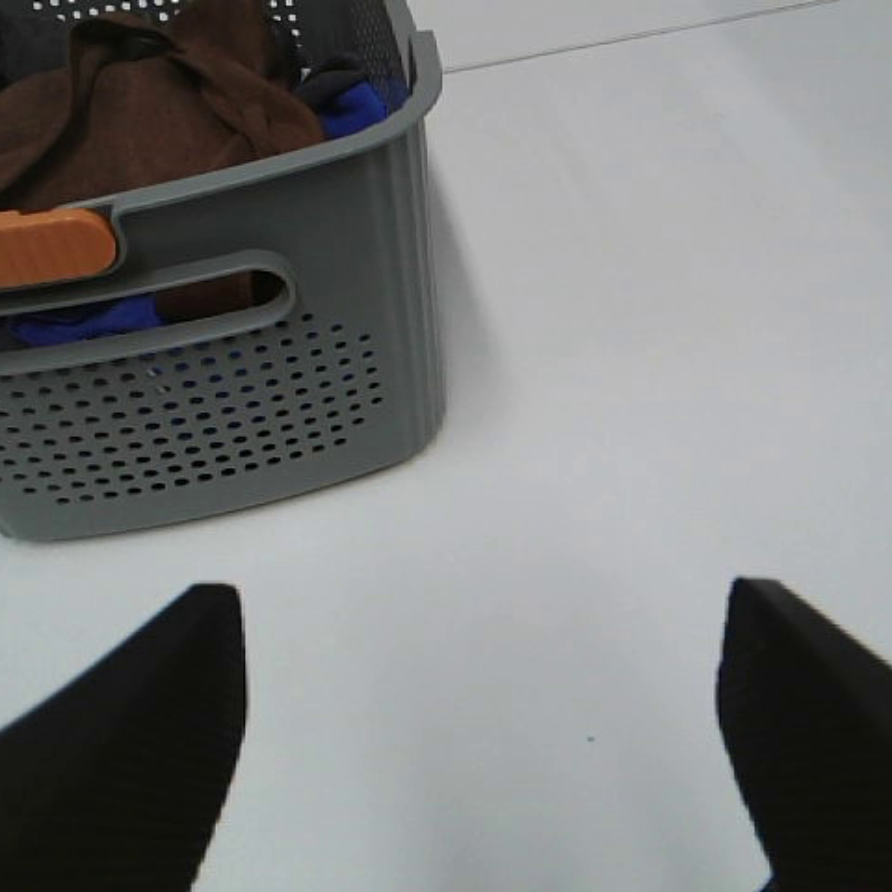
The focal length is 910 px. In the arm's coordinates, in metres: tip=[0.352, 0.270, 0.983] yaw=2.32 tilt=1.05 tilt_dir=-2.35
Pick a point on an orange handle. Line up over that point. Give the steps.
Orange handle: at (0, 253)
Where the gripper would land: below the image
Gap right in the image: about -0.154 m
Gap up in the image: about 0.169 m
Image right, in the arm's axes = (cos(yaw), sin(yaw)) = (cos(2.32), sin(2.32)) = (-0.681, 0.732)
Image up, in the arm's axes = (-sin(yaw), cos(yaw)) = (-0.732, -0.681)
Move = gap right * image right + gap up * image up = -0.154 * (-0.681, 0.732) + 0.169 * (-0.732, -0.681) = (-0.019, -0.228) m
New position = tip + move = (0.352, 0.270) + (-0.019, -0.228) = (0.333, 0.042) m
Length of the move = sqrt((-0.019)^2 + (-0.228)^2) = 0.229 m
Lined up already (within 0.02 m)? 0.229 >= 0.02, so no
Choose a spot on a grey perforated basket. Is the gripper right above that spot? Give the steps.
Grey perforated basket: at (205, 398)
Where the gripper would land: below the image
Gap right in the image: about -0.118 m
Gap up in the image: about 0.187 m
Image right, in the arm's axes = (cos(yaw), sin(yaw)) = (cos(2.32), sin(2.32)) = (-0.681, 0.732)
Image up, in the arm's axes = (-sin(yaw), cos(yaw)) = (-0.732, -0.681)
Move = gap right * image right + gap up * image up = -0.118 * (-0.681, 0.732) + 0.187 * (-0.732, -0.681) = (-0.057, -0.214) m
New position = tip + move = (0.352, 0.270) + (-0.057, -0.214) = (0.295, 0.056) m
Length of the move = sqrt((-0.057)^2 + (-0.214)^2) = 0.221 m
Lined up (within 0.02 m)? 0.221 >= 0.02, so no
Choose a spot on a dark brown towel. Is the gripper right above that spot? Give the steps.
Dark brown towel: at (129, 104)
Where the gripper would land: below the image
Gap right in the image: about -0.186 m
Gap up in the image: about 0.367 m
Image right, in the arm's axes = (cos(yaw), sin(yaw)) = (cos(2.32), sin(2.32)) = (-0.681, 0.732)
Image up, in the arm's axes = (-sin(yaw), cos(yaw)) = (-0.732, -0.681)
Move = gap right * image right + gap up * image up = -0.186 * (-0.681, 0.732) + 0.367 * (-0.732, -0.681) = (-0.142, -0.386) m
New position = tip + move = (0.352, 0.270) + (-0.142, -0.386) = (0.210, -0.116) m
Length of the move = sqrt((-0.142)^2 + (-0.386)^2) = 0.411 m
Lined up (within 0.02 m)? 0.411 >= 0.02, so no
